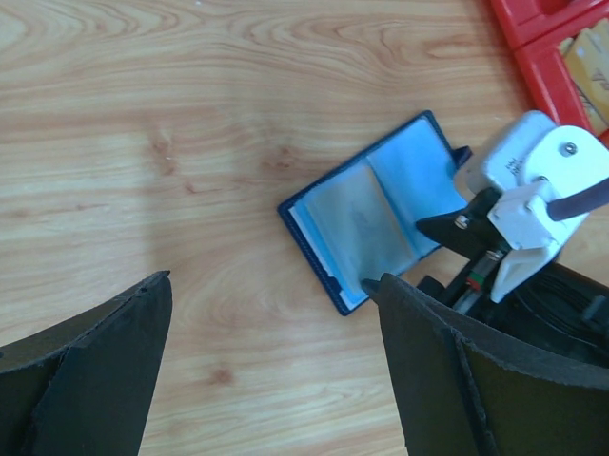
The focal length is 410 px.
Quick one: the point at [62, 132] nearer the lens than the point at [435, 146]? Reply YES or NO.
YES.
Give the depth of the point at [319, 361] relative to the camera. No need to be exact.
32 cm.
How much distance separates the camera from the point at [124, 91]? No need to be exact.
28 cm.
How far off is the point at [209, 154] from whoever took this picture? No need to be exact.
30 cm.
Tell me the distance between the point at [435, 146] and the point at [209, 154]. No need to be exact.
19 cm.
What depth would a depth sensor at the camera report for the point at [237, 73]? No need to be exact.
31 cm.
